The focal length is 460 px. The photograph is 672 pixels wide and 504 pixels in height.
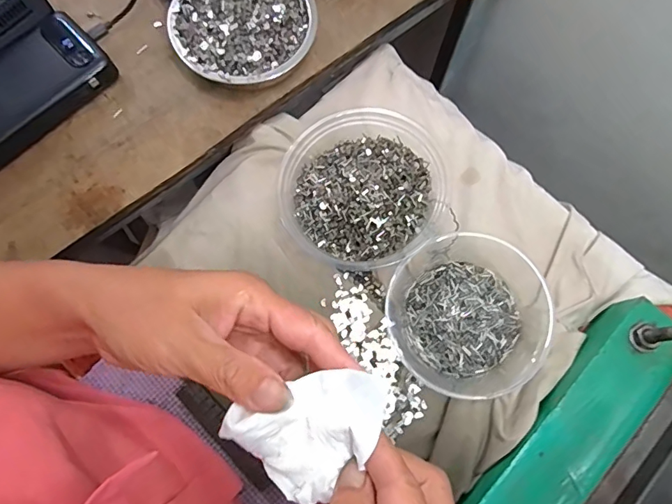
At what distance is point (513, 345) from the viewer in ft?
1.169

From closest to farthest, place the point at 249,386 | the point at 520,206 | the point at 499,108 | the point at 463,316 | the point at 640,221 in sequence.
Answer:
the point at 249,386, the point at 463,316, the point at 520,206, the point at 640,221, the point at 499,108

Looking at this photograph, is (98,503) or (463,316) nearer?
(98,503)

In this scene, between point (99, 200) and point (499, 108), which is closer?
point (99, 200)

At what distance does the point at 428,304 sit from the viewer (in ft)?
1.209

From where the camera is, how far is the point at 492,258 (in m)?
0.401

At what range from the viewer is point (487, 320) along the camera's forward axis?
0.361 meters

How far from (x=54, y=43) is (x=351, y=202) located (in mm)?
278

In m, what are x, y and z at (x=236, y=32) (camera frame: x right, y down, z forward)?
(-0.082, -0.182, 0.389)

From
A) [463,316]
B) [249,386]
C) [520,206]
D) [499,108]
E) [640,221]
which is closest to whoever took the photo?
[249,386]

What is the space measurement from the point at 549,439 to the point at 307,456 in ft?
0.634

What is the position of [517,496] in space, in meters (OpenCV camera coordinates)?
(0.122, 0.164, 0.305)

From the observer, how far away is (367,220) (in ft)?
1.198

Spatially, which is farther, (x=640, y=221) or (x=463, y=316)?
(x=640, y=221)

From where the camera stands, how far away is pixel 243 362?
0.201 m

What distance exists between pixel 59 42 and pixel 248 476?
0.380 meters

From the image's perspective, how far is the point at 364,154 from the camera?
1.275 feet

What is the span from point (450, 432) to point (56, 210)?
354mm

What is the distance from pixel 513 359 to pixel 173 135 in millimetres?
332

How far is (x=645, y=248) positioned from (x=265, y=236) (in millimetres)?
503

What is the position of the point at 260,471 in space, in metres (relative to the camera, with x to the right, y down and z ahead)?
(-0.057, 0.168, 0.353)

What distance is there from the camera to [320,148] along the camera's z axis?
393mm

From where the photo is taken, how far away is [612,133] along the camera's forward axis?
573 millimetres
